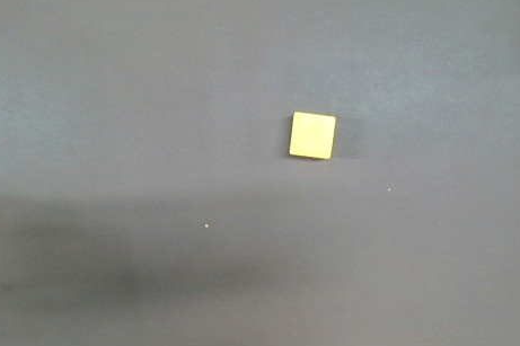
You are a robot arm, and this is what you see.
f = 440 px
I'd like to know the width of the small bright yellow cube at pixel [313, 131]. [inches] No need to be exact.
2in
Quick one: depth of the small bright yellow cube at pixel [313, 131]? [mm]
519mm
